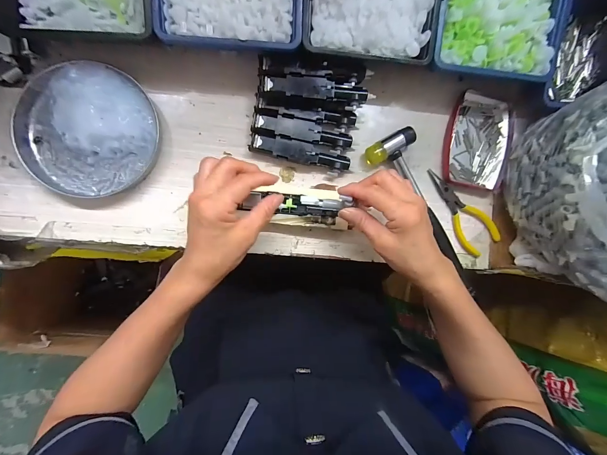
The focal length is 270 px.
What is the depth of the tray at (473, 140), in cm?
35.4
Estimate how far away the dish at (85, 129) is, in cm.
29.9
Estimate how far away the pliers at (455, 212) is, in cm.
35.5
